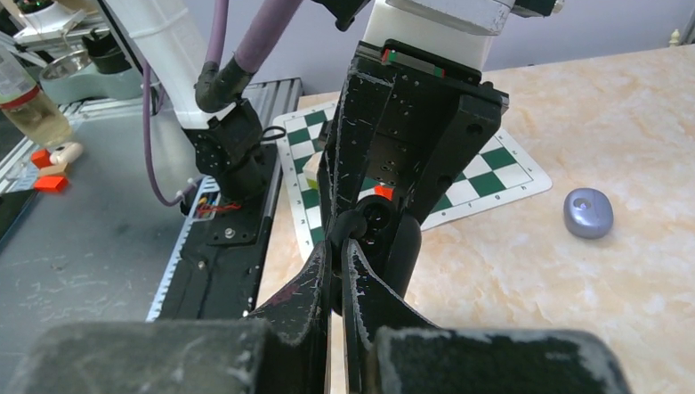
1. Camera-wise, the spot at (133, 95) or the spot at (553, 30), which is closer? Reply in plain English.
The spot at (553, 30) is closest.
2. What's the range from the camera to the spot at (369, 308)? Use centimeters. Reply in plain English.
Approximately 8.3 cm.
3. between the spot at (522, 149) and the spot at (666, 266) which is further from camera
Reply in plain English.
The spot at (522, 149) sits farther back.
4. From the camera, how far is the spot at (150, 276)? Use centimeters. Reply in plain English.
That's 49.7 cm.
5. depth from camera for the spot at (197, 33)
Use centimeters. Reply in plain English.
It's roughly 42.4 cm from the lens.
